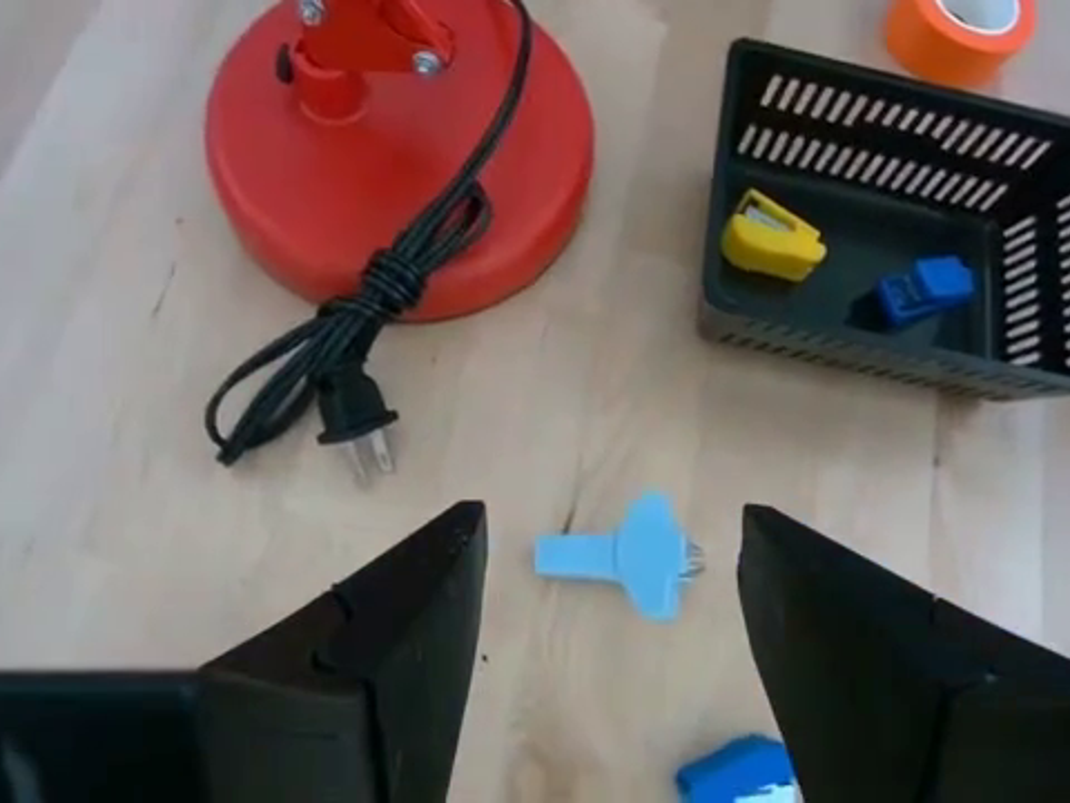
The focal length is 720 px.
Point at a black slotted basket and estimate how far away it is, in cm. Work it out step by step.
Position in the image: (928, 170)
Opposite edges: (902, 380), (963, 95)
Span in the image = sqrt((963 - 902)**2 + (380 - 95)**2) = 291 px
Actual span ~ 11.2 cm
Depth = focal length * actual span / span in the image = 720 * 11.2 / 291 = 27.7 cm
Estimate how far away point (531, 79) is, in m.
0.283
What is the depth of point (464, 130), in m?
0.269
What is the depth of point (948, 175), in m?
0.300
